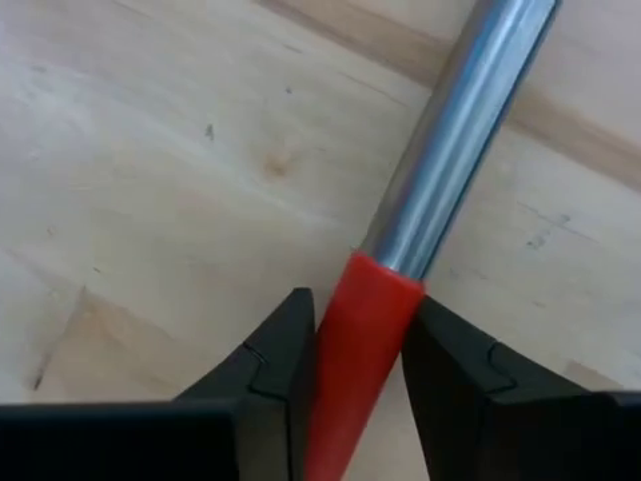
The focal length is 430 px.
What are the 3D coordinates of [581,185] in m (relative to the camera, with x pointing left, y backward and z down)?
(-0.049, -0.081, -0.010)

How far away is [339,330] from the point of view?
0.080 m

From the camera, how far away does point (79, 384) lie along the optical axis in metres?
0.085

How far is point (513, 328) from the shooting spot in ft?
0.274

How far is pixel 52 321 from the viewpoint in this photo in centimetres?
8.4

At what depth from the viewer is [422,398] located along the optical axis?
7.7 centimetres

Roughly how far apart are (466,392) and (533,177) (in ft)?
0.139

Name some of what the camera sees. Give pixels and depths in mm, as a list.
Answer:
- metal shaft [458,134]: 76 mm

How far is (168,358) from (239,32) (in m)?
0.063

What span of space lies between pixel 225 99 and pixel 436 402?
0.213 ft

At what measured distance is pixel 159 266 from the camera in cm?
8.3

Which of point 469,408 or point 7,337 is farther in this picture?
point 7,337

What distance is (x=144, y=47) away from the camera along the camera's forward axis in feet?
0.259

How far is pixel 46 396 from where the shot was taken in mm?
85

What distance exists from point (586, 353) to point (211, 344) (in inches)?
2.87

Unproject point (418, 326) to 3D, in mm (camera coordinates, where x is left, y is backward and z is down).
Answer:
(-17, -76, 15)
